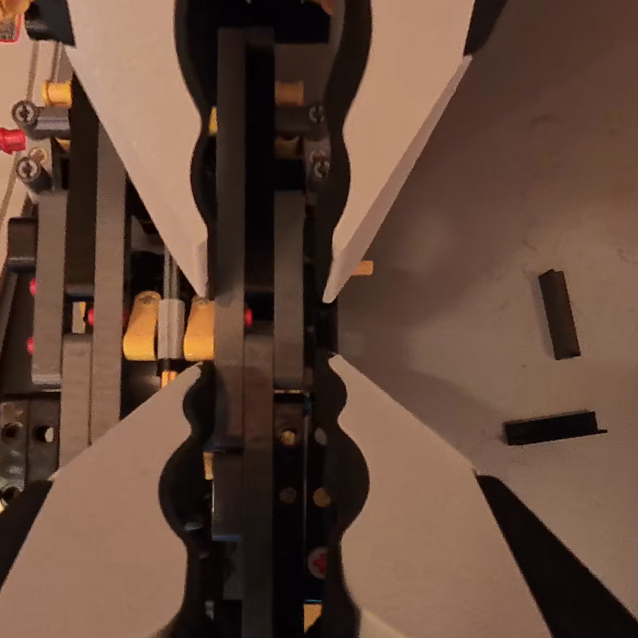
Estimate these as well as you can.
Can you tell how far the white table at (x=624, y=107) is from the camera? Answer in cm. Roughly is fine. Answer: Around 24 centimeters.
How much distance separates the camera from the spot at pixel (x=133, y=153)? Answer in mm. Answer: 121 millimeters from the camera.
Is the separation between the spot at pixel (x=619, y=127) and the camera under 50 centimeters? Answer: Yes.
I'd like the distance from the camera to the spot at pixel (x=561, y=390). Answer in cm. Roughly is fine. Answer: Estimated at 22 centimeters.
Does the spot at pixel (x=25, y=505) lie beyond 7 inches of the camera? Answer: No.
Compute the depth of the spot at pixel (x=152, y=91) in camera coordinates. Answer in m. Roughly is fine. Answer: About 0.11 meters from the camera.
